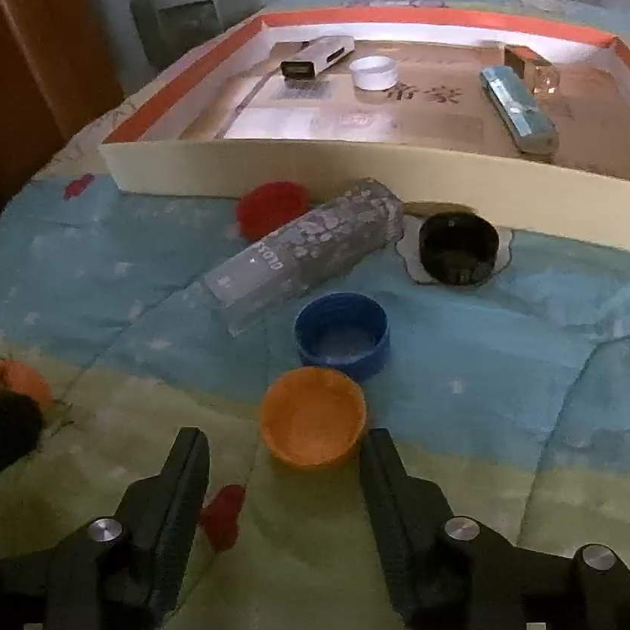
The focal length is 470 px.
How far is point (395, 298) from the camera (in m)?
0.161
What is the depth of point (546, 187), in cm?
15.1
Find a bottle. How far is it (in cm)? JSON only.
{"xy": [304, 257], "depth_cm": 16.2}
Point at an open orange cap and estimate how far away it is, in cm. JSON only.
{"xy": [313, 416], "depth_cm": 13.0}
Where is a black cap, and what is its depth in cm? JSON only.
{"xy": [458, 247], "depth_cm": 16.1}
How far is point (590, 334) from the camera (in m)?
0.136
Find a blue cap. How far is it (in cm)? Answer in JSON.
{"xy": [342, 332], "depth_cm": 15.2}
